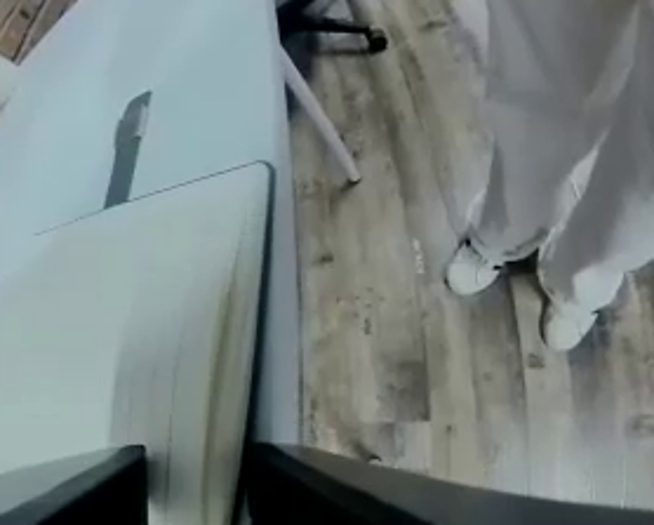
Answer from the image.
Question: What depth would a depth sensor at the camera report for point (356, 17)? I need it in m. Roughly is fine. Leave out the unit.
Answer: 1.22

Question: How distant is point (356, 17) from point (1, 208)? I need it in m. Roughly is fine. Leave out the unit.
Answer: 1.35

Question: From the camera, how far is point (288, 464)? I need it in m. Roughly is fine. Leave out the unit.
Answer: 0.08

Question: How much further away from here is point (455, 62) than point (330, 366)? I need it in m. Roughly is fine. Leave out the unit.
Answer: 0.17

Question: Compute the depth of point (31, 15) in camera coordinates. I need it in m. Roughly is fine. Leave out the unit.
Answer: 0.55

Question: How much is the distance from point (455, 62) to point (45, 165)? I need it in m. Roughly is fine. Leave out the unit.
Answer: 1.15

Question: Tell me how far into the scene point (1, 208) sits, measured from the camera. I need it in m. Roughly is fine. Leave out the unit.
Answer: 0.28

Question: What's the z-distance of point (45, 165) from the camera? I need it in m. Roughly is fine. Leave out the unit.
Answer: 0.26

